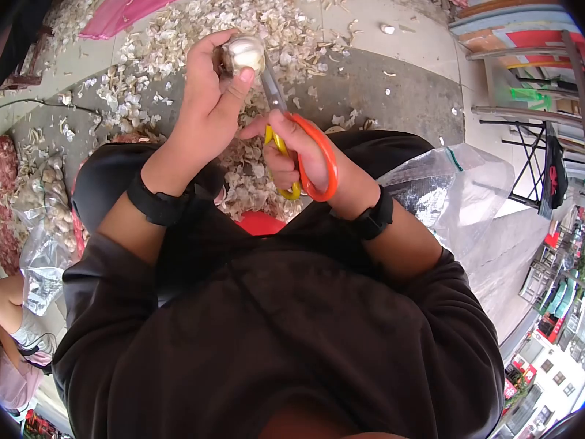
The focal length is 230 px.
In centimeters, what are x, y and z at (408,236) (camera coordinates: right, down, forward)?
(15.7, 2.4, 27.7)

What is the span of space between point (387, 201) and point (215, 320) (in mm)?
230

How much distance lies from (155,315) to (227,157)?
1.963 ft

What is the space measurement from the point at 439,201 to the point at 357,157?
158 millimetres

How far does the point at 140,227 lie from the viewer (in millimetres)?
202

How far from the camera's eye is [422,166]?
0.284 meters

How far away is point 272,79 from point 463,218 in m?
0.410

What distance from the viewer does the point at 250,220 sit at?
71.3 centimetres

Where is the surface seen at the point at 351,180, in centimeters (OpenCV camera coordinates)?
(6.8, -4.5, 25.0)

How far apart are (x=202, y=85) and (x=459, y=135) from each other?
3.961 ft

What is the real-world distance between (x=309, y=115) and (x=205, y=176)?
1.349ft

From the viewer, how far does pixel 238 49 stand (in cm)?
16.5

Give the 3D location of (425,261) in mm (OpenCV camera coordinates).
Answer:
(190, 61, 276)

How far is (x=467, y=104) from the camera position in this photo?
32.09 inches

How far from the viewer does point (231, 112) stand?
0.616 feet

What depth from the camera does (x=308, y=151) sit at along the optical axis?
0.213 m

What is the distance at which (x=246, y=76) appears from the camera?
0.177m

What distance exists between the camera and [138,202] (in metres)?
0.197
